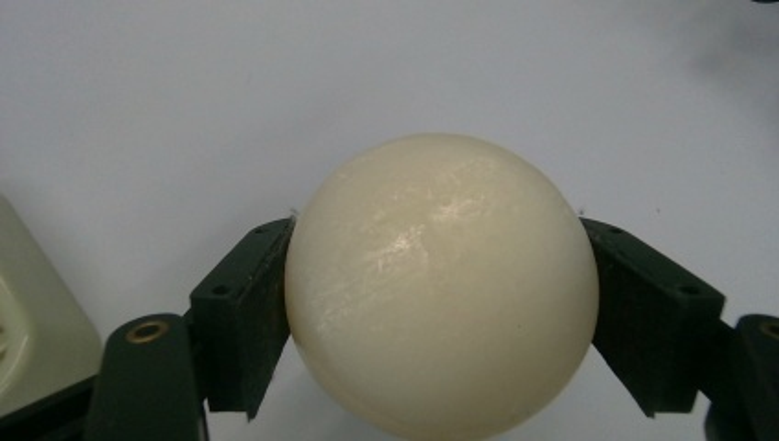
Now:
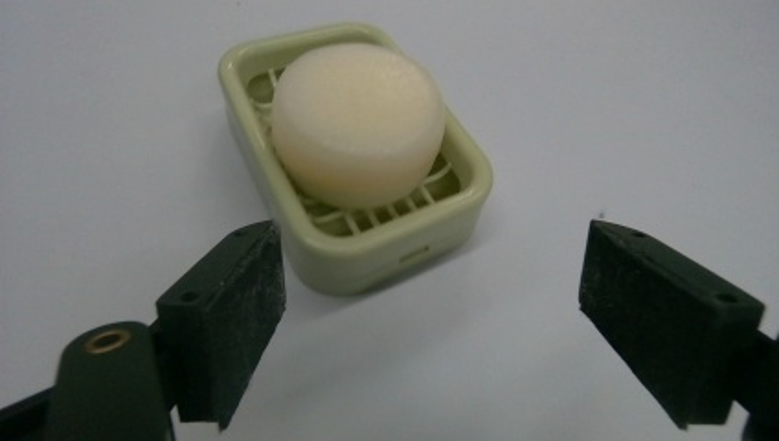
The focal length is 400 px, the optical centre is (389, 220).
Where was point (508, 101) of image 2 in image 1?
[167, 170]
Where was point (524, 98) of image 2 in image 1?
[189, 158]
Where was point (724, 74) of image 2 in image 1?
[448, 40]
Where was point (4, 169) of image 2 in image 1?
out of view
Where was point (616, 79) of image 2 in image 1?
[312, 91]
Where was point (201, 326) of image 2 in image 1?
on the gripper
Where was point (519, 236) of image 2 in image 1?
hidden
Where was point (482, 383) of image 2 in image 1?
out of view
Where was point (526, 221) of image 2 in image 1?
hidden
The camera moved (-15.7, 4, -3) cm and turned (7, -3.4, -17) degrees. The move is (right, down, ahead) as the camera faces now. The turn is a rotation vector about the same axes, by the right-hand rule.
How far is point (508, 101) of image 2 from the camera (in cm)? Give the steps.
Match in image 1: (167, 170)
Lens distortion: small
Without the rotation = (167, 170) rotated by (-7, 3.4, 17) degrees = (216, 163)
Parallax in x = 216 - 508 = -292 px
Pixels from centre = 216 - 389 = -173 px
Depth = (focal length · move right - pixels from centre · move ahead) / parallax = (400 · (-15.7) - (-173) · (-3)) / (-292) = (-6280 - 519) / (-292) = -6799 / (-292) = 23.3 cm
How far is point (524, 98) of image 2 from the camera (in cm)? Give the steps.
Match in image 1: (189, 158)
Lens distortion: small
Without the rotation = (189, 158) rotated by (-7, 3.4, 17) degrees = (239, 158)
Parallax in x = 239 - 524 = -285 px
Pixels from centre = 239 - 389 = -150 px
Depth = (focal length · move right - pixels from centre · move ahead) / parallax = (400 · (-15.7) - (-150) · (-3)) / (-285) = (-6280 - 450) / (-285) = -6730 / (-285) = 23.6 cm
